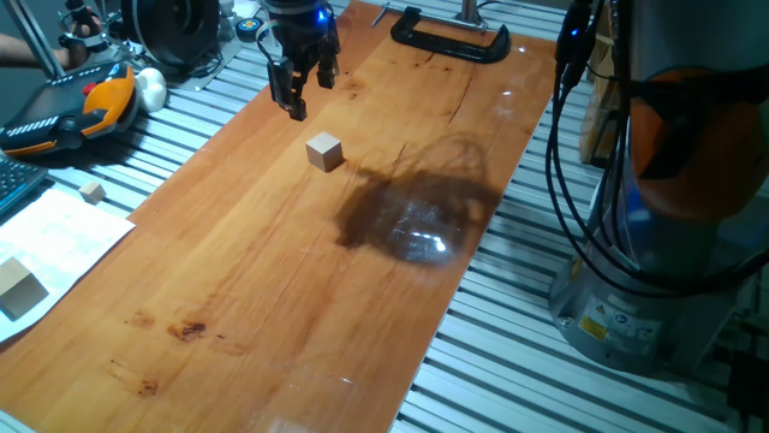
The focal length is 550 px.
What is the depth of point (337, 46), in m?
0.836
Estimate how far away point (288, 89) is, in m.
0.758
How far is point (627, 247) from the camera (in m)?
0.669
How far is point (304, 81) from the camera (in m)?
0.778
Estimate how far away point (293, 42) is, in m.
0.733
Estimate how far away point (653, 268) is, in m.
0.654
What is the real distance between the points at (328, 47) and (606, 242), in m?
0.491
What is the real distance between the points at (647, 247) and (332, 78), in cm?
50.7
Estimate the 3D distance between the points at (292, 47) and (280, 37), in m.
0.020
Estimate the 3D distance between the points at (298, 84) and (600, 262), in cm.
46.7
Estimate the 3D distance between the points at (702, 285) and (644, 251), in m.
0.080
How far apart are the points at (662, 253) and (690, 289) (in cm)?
5.6
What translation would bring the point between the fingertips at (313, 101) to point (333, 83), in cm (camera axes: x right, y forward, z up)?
3.0, 1.6, 3.1
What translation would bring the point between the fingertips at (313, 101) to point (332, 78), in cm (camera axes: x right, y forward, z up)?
2.9, 0.8, 3.7
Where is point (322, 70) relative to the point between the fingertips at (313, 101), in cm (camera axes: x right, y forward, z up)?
1.4, 0.5, 4.9
